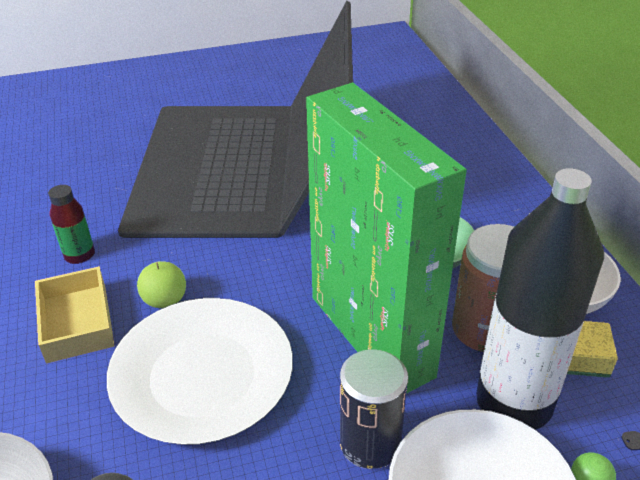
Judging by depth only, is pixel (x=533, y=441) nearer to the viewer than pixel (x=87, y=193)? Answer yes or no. Yes.
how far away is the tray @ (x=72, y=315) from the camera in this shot Approx. 36.7 inches.
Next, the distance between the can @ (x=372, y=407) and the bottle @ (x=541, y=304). Approx. 7.3 inches.
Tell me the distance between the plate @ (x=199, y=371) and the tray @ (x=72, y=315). Approx. 7.9 inches.
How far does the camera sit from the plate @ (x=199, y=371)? Approx. 33.8 inches.
